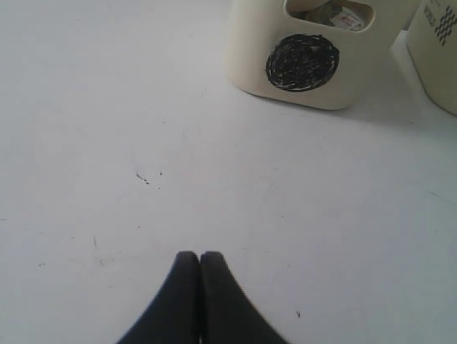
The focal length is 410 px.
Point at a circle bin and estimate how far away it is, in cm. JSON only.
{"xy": [311, 49], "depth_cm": 35.3}
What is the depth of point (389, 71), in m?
0.53
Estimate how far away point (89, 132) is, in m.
0.34
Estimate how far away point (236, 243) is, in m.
0.28
